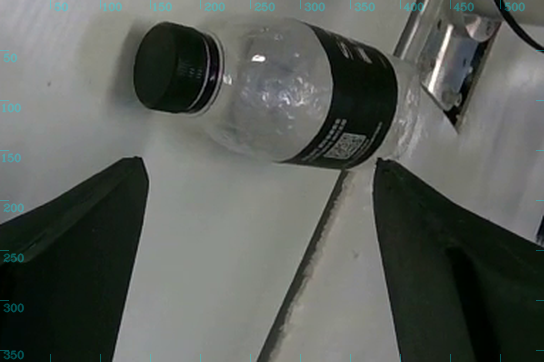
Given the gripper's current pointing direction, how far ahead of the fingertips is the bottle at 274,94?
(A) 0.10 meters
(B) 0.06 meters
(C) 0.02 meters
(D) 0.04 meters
B
